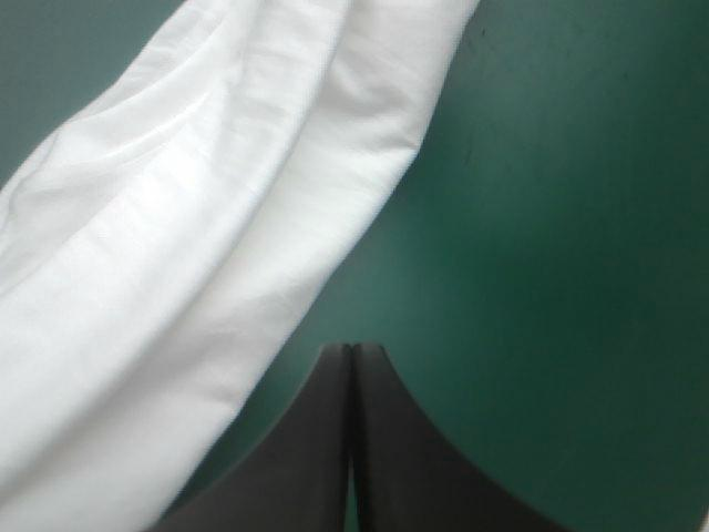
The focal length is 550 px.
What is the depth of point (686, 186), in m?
0.342
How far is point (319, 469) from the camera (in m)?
0.071
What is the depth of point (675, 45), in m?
0.364
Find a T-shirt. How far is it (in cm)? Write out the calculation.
Pixel: (167, 245)
Opposite edges: (50, 134), (305, 312)
Apparent span = sqrt((305 - 50)^2 + (312 - 134)^2) = 311 px
True span ≈ 14.2 cm
Depth = focal length * true span / apparent span = 550 * 14.2 / 311 = 25.1 cm
